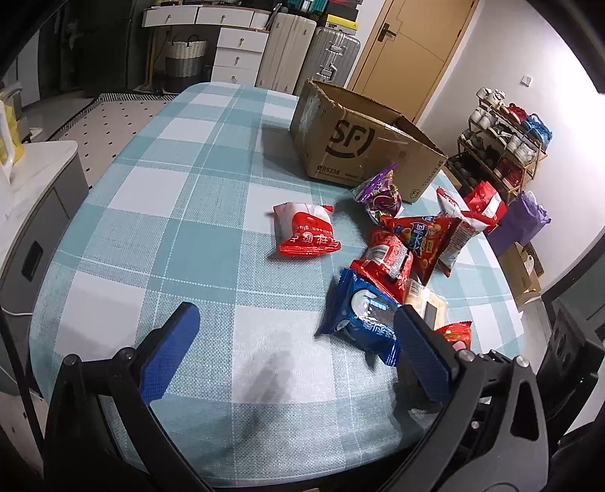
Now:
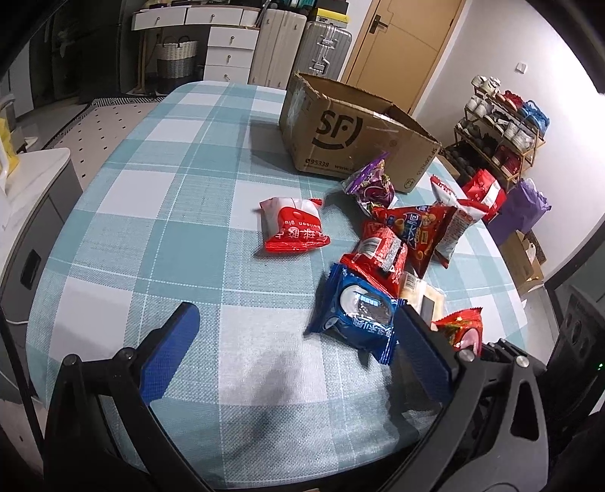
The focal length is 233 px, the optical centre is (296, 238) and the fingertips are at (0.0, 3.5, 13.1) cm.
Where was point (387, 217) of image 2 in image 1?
[395, 226]
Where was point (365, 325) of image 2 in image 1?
[374, 328]
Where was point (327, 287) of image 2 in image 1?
[337, 291]
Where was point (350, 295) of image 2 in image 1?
[360, 299]
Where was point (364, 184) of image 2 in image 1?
[374, 193]
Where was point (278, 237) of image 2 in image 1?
[293, 241]
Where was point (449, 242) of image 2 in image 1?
[452, 252]
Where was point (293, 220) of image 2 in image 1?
[307, 225]
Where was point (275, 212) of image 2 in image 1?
[289, 217]
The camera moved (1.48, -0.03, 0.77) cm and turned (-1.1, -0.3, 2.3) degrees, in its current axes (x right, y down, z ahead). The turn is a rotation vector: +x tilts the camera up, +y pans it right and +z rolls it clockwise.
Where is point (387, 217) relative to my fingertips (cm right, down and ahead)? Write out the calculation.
Same point in image 1: (395, 226)
Lens distortion: small
Corrected for the turn = (395, 226) rotated by (1.1, 0.3, -2.3) degrees = (396, 217)
Parallax in x = 396 - 387 = 9 px, too small to triangulate
Depth by eye ≈ 26.9 cm
Right of the camera ≈ 11.2 cm
Down from the camera ≈ -2.5 cm
From the fingertips = (right, down, depth) - fingertips = (11.2, -2.5, 26.9) - (0.0, 3.5, 13.1) = (11.2, -6.0, 13.8) cm
Between the fingers? no
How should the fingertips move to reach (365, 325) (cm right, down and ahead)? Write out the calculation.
Same point in image 1: (374, 328)
Lens distortion: too large to triangulate
Depth by eye ≈ 18.0 cm
Right of the camera ≈ 5.8 cm
Down from the camera ≈ 7.3 cm
From the fingertips = (right, down, depth) - fingertips = (5.8, 7.3, 18.0) - (0.0, 3.5, 13.1) = (5.8, 3.8, 4.9) cm
Between the fingers? no
